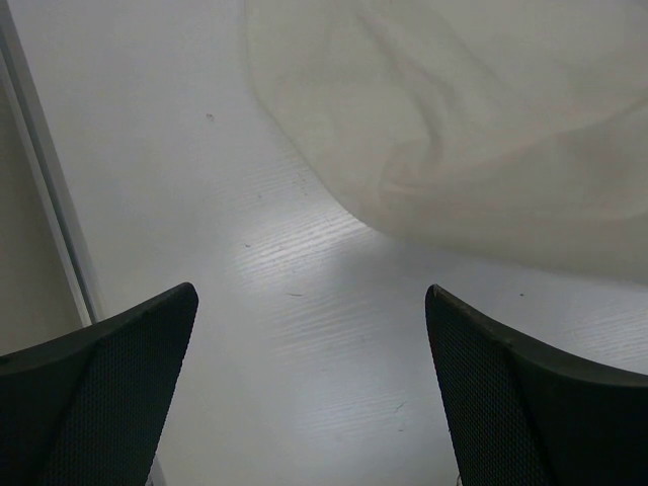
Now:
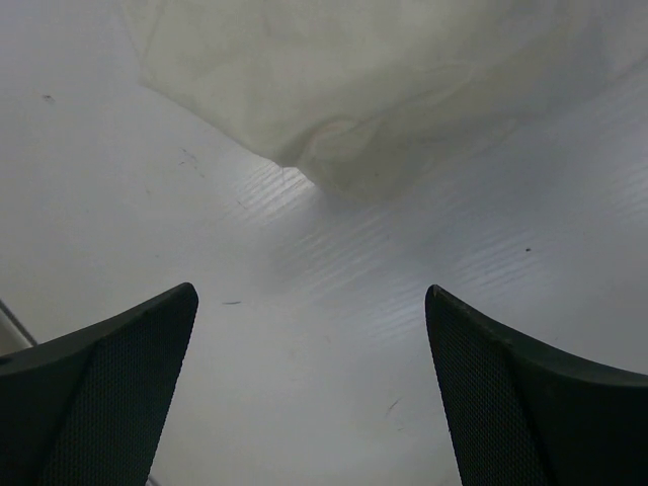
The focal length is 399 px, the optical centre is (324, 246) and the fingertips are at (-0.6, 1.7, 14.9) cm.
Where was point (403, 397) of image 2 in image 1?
[411, 400]
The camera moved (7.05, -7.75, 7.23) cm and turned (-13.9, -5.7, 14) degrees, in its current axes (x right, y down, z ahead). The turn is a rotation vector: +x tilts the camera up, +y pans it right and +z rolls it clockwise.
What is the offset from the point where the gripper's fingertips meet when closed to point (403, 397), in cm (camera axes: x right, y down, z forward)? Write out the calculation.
Match in image 1: (411, 400)
Lens distortion: small
With the camera's turn undone = (411, 400) rotated by (13.9, 5.7, -14) degrees = (470, 271)
Parallax in y = 271 - 397 = -126 px
Pixels from centre = 271 - 246 = 25 px
Depth = (focal length · move down - pixels from centre · move ahead) / parallax = (399 · (-7.75) - 25 · 7.23) / (-126) = (-3092.25 - 180.75) / (-126) = -3273 / (-126) = 26.0 cm
Right of the camera = (x - centre x) · depth / focal length = (403 - 324) · 26.0 / 399 = 5.1 cm
Down from the camera = (y - centre y) · depth / focal length = (397 - 246) · 26.0 / 399 = 9.8 cm
From the fingertips = (right, down, depth) - fingertips = (5.1, 9.8, 26.0) - (-0.6, 1.7, 14.9) = (5.7, 8.1, 11.1) cm
Between the fingers? no
